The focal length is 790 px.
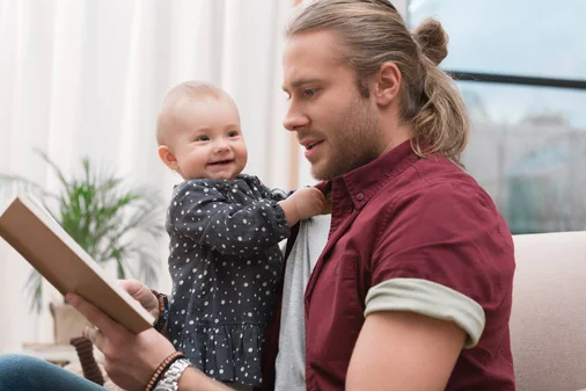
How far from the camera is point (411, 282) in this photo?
100 centimetres

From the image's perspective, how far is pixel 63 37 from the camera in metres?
3.17

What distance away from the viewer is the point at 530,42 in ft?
14.1

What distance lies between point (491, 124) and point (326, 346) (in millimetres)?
3395

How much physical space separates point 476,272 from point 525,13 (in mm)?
3563

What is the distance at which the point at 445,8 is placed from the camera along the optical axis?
4.12 m

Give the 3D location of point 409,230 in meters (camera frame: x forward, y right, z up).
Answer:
(1.05, 0.15, -0.05)

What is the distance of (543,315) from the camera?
53.7 inches

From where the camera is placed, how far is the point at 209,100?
5.27 feet

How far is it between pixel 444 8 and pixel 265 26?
1.14 metres

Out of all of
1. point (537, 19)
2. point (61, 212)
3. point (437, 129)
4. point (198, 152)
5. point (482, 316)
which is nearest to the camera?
point (482, 316)

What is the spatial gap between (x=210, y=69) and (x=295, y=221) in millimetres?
2025

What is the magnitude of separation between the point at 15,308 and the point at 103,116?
2.76ft

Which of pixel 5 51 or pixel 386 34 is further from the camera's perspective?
pixel 5 51

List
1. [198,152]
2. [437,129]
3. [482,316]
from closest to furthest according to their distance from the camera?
[482,316], [437,129], [198,152]

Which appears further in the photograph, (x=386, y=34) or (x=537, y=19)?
(x=537, y=19)

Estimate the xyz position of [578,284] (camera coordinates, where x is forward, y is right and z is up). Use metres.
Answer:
(1.33, 0.48, -0.15)

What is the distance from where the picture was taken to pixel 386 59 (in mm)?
1331

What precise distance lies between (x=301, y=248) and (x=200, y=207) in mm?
207

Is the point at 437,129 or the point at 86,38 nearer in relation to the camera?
the point at 437,129

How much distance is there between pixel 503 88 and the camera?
168 inches

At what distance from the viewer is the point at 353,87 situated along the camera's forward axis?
132 cm

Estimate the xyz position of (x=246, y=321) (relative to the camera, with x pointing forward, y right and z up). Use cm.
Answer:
(146, -9, -23)
